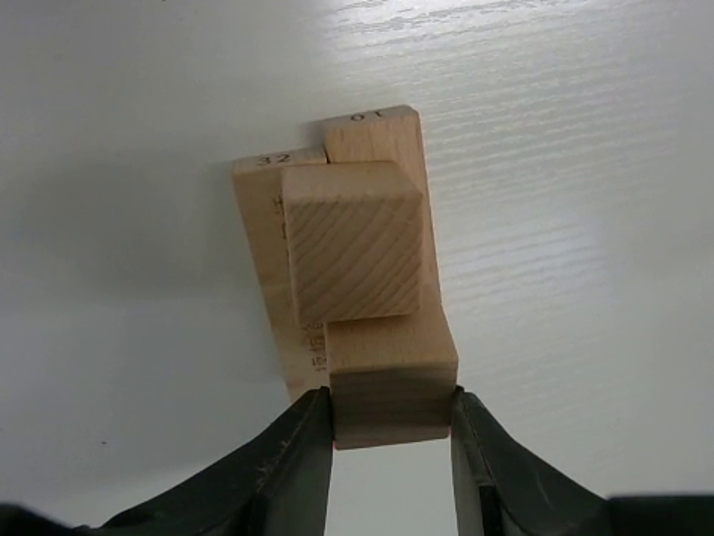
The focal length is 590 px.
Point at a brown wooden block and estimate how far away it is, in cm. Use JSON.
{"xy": [353, 214], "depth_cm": 12.8}
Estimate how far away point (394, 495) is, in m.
0.228
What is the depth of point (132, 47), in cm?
14.0
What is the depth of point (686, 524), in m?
0.033
